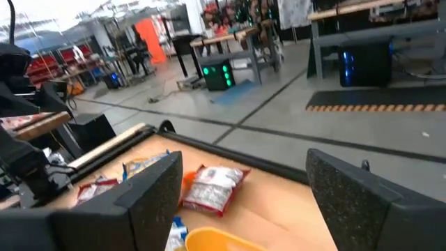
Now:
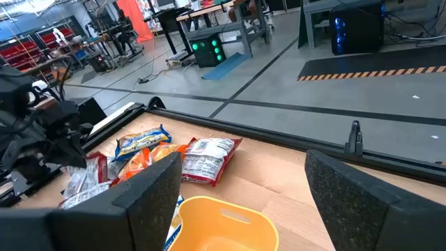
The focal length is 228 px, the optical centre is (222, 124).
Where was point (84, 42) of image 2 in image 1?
[101, 60]
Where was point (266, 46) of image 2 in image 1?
[275, 75]
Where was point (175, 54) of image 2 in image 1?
[186, 77]
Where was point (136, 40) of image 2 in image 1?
[150, 61]
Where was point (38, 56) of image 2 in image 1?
[56, 70]
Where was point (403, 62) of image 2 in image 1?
[411, 98]
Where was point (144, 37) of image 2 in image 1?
[158, 59]
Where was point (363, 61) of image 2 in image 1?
[371, 95]
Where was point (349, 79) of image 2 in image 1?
[358, 112]
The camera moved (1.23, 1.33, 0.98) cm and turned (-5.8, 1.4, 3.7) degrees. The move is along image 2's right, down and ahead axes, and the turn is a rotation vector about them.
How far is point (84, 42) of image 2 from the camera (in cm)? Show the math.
Match in image 1: (101, 60)
Lens distortion: small
With the camera's turn undone = (101, 60) rotated by (5.8, -1.4, -3.7) degrees = (85, 42)
Disparity in x = 85 - 84 = 1 px, too small to triangulate
Depth: about 472.5 cm
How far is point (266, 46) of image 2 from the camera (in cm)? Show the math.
Match in image 1: (275, 75)
Lens distortion: small
With the camera's turn undone = (275, 75) rotated by (5.8, -1.4, -3.7) degrees = (266, 47)
Disparity in y = 47 - 46 = 1 px, too small to triangulate
Depth: about 361.4 cm
